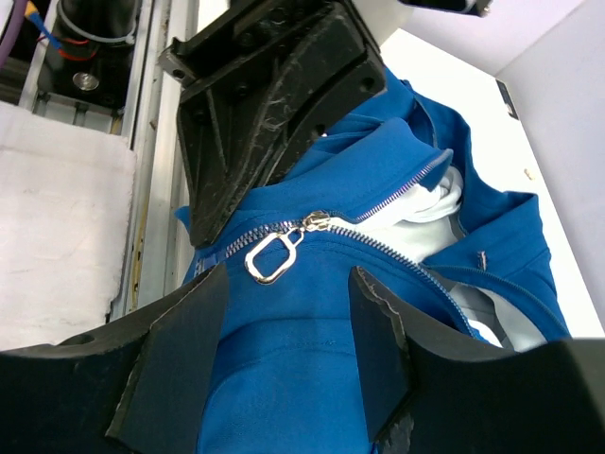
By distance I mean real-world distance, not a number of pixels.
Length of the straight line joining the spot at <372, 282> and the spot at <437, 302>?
9.0 centimeters
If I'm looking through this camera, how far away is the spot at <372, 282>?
12.5 centimeters
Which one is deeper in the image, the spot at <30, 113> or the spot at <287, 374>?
The spot at <30, 113>
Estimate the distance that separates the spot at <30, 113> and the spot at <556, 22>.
93.9 centimeters
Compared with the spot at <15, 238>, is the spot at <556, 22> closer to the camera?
No
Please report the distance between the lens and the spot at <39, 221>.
27.9 centimeters
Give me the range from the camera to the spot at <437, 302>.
19.8 centimeters
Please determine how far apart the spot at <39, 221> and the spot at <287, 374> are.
23.3 centimeters
